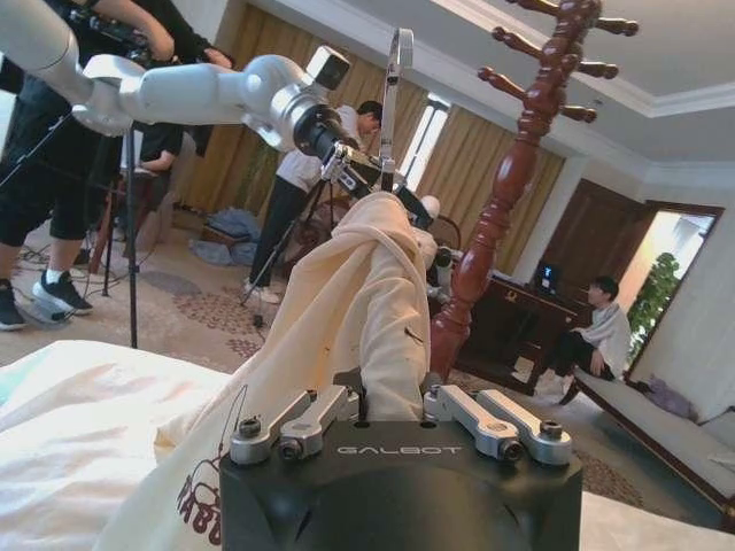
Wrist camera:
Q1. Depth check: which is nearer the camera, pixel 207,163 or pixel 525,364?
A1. Pixel 525,364, by the look of it.

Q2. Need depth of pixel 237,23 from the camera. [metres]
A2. 4.58 m from the camera.

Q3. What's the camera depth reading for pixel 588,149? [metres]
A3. It's 4.64 m away.

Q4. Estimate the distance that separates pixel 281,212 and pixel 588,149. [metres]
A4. Roughly 3.35 m in a straight line.

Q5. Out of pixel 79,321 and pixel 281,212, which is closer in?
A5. That's pixel 79,321.

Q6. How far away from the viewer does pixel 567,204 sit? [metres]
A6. It's 4.64 m away.

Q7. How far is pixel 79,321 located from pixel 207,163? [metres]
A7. About 3.31 m.

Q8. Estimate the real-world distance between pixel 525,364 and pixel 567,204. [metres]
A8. I get 1.80 m.

